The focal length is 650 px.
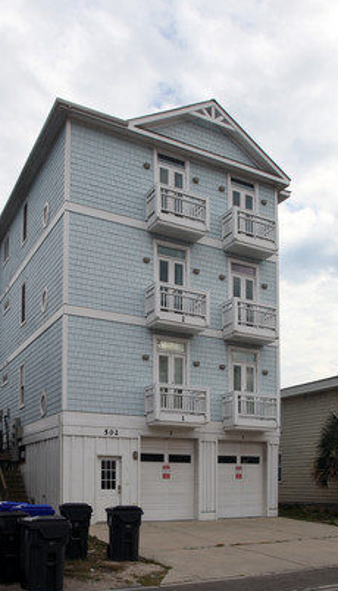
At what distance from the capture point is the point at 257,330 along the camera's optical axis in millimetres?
23466

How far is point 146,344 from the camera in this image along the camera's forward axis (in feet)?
70.4

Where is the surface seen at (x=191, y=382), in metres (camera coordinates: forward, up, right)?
(22.20, -3.01, 0.78)

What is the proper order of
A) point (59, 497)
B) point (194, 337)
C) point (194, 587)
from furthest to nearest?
point (194, 337) → point (59, 497) → point (194, 587)

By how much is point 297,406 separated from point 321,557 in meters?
16.3

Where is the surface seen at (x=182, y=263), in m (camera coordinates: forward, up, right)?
(23.09, 1.08, 0.48)

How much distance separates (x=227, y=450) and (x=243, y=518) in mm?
2419

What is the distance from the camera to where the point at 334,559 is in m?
13.1

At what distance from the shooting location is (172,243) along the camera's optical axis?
74.9 ft

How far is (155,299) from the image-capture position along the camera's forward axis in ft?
69.8

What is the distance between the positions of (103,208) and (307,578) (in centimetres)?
1385

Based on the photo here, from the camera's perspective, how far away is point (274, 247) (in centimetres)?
2475

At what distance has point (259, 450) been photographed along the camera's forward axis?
2334 centimetres

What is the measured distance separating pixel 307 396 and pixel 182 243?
10.2 meters

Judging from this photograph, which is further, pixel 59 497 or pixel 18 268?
pixel 18 268

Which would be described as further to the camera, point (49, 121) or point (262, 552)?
point (49, 121)

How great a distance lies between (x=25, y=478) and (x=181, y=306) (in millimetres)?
8524

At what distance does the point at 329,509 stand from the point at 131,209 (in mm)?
14294

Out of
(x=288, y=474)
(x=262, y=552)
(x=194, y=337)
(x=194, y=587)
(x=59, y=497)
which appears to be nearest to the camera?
(x=194, y=587)

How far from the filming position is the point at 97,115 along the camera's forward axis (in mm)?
21483

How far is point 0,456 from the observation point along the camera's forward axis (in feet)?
80.6

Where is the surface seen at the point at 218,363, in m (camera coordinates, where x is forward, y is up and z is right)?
(23.03, -2.43, 1.74)
